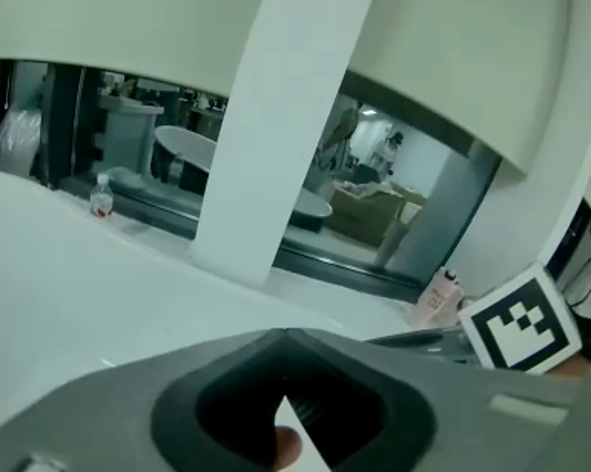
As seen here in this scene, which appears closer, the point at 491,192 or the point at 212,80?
the point at 212,80

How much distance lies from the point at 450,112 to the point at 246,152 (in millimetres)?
605

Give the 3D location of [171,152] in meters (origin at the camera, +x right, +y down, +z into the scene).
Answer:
(-0.667, -0.445, 1.099)

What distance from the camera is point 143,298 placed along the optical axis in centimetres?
55.9

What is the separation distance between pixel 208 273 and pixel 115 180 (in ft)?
2.73

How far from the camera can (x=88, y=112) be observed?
72.4cm

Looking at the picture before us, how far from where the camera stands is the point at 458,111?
1.832 ft

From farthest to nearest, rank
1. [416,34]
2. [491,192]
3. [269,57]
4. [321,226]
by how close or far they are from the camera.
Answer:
[321,226] > [491,192] > [416,34] > [269,57]

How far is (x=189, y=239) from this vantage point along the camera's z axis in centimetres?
84.9

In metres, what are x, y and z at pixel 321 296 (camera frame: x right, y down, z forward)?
(0.099, 0.230, 0.864)

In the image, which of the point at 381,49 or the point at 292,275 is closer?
the point at 381,49

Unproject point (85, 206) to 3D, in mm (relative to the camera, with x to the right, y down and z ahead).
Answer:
(-857, -110, 739)

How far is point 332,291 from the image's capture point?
91.5 centimetres

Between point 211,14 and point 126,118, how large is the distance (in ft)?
3.52

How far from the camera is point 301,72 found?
397 mm

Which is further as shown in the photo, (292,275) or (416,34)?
(292,275)

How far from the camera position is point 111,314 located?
55.9cm

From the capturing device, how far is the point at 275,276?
0.87 metres

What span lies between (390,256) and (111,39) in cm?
149.4

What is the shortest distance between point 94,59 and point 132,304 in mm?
753

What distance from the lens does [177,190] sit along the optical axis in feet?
3.63

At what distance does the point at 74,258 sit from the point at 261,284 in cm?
53.7

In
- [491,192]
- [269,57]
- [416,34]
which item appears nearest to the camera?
[269,57]
